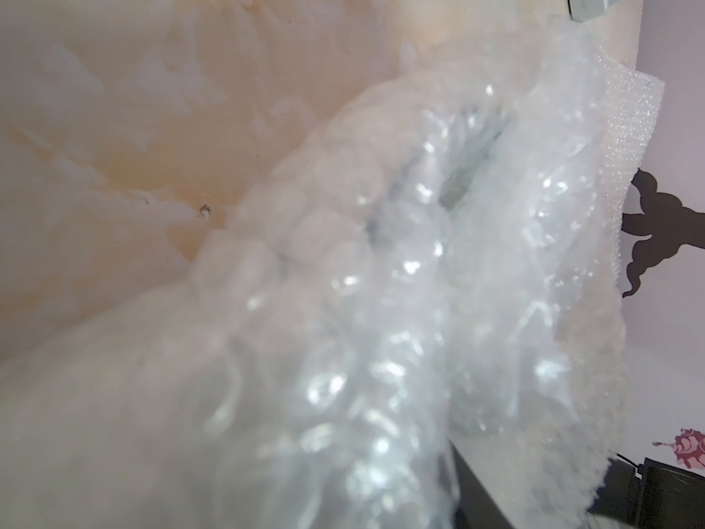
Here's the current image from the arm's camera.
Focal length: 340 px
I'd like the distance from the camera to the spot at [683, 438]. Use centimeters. 63.3
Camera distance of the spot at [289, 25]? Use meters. 0.101
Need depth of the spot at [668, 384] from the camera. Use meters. 0.636
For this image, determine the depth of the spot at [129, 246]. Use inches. 3.1
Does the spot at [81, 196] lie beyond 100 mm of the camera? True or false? False.
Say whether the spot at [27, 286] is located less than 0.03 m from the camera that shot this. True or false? False.
